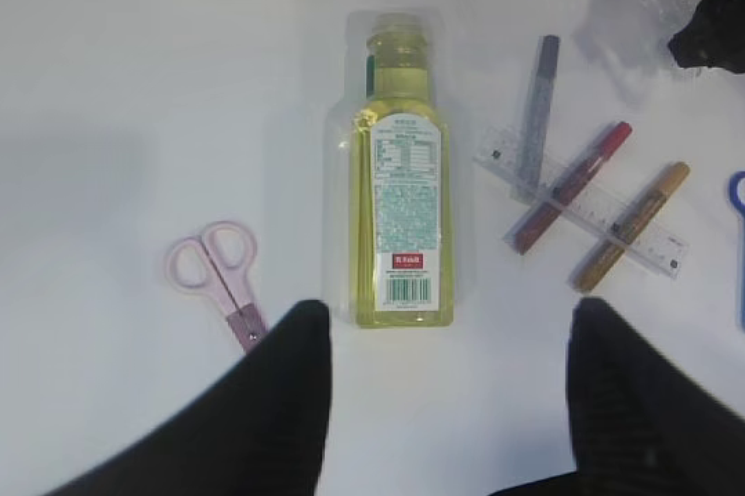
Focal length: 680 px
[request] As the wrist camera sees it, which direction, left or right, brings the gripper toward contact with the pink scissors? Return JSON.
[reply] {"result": "left"}
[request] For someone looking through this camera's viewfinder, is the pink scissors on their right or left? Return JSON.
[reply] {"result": "left"}
